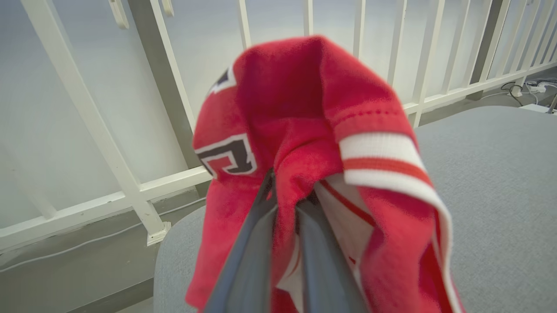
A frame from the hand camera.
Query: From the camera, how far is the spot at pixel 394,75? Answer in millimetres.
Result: The depth is 850 mm.
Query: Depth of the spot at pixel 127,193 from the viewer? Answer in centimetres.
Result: Somewhere near 56.9 cm.
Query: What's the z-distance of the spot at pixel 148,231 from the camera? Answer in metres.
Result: 0.615 m from the camera.
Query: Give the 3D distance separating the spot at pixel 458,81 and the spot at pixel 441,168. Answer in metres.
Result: It comes to 1.200 m.
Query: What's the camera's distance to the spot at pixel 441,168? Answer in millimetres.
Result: Approximately 322 mm.
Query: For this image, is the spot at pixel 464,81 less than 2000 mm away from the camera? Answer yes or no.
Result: Yes.
